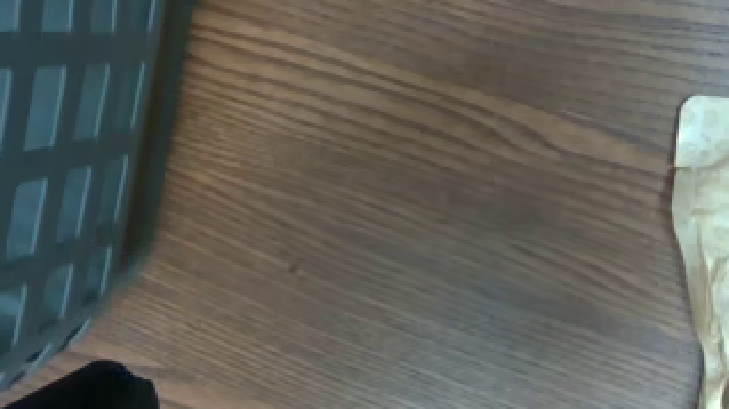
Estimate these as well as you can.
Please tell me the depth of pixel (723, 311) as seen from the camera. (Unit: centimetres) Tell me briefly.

The distance between the lens and pixel (723, 311) is 24 centimeters.

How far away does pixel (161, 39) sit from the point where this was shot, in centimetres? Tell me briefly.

Measured from the camera, pixel (161, 39) is 31 centimeters away.

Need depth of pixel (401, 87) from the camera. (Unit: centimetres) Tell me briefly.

The camera sees pixel (401, 87) at a depth of 30 centimeters.

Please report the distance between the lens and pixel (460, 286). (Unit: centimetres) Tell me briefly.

The distance between the lens and pixel (460, 286) is 31 centimeters.

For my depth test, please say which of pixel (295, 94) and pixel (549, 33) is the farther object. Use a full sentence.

Comparing pixel (549, 33) and pixel (295, 94), the more distant object is pixel (295, 94).

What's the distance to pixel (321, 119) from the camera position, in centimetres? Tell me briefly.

The depth at pixel (321, 119) is 32 centimeters.

